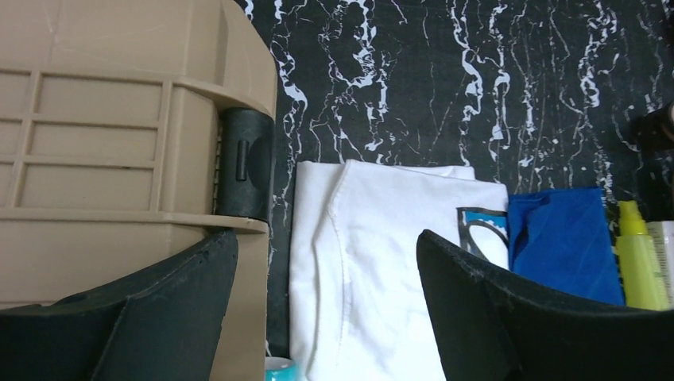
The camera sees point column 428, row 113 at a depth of 400 millimeters.
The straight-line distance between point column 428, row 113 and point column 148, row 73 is 336 millimeters.
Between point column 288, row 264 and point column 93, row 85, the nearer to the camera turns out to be point column 93, row 85.
